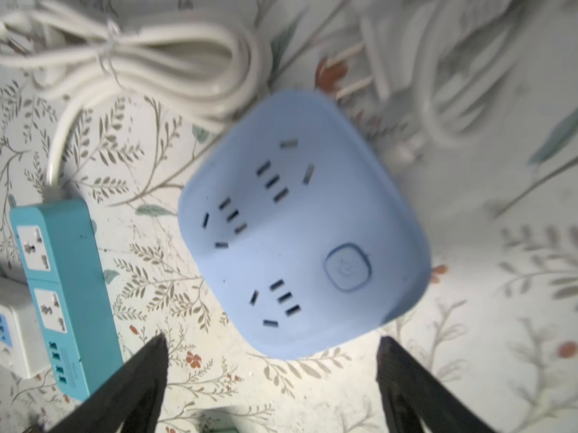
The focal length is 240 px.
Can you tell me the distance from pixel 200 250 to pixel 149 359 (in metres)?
0.054

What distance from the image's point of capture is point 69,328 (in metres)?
0.179

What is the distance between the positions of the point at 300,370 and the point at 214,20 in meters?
0.183

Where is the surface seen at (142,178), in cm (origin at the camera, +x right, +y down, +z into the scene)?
(-10.4, -2.5, 16.4)

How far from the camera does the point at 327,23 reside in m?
0.109

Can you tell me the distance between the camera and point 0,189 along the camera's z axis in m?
0.231

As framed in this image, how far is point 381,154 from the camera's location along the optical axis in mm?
114

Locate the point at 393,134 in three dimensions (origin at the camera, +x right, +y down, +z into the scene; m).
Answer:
(0.046, -0.034, 0.111)

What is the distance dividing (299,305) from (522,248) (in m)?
0.093

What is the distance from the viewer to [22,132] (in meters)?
0.200

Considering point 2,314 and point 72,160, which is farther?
point 2,314

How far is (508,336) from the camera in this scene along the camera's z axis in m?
0.113

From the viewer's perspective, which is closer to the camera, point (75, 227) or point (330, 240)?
point (330, 240)

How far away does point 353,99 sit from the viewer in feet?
0.370

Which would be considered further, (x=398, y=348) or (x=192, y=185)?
(x=192, y=185)

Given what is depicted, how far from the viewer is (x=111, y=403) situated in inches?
2.32

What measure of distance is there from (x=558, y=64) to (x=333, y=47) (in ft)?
0.261
